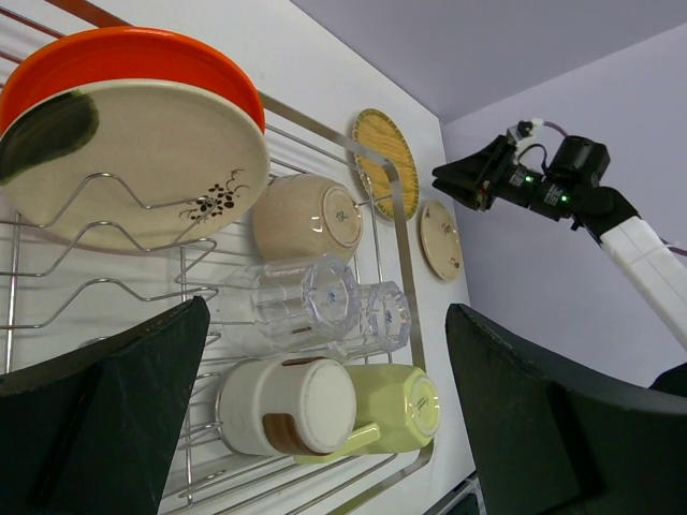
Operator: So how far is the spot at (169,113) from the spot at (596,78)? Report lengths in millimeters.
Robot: Taking depth into account, the spot at (169,113) and the spot at (596,78) are 836 millimeters apart.
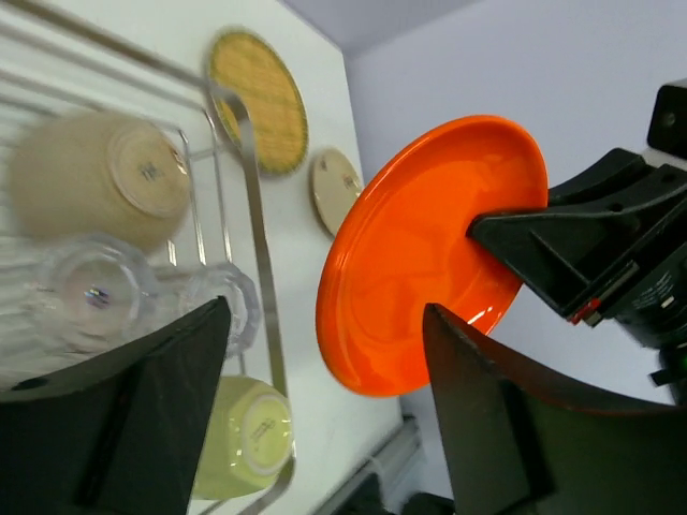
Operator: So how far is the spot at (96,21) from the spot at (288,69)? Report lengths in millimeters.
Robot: Taking depth into account, the spot at (96,21) and the spot at (288,69) are 298 millimeters apart.
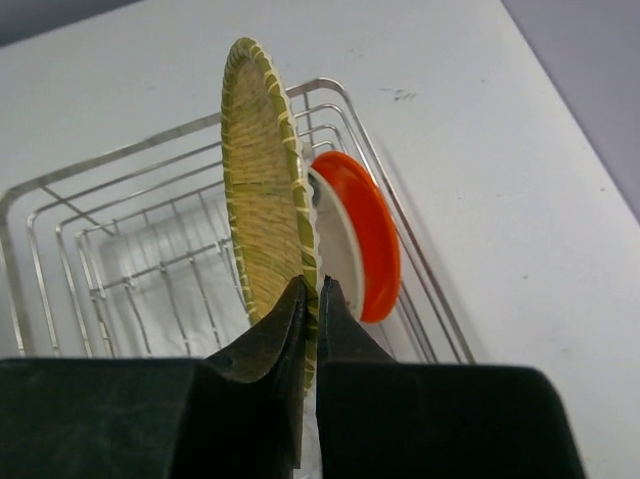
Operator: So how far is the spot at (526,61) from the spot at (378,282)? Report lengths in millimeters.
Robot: Taking depth into account, the spot at (526,61) and the spot at (378,282) are 371 millimeters apart.
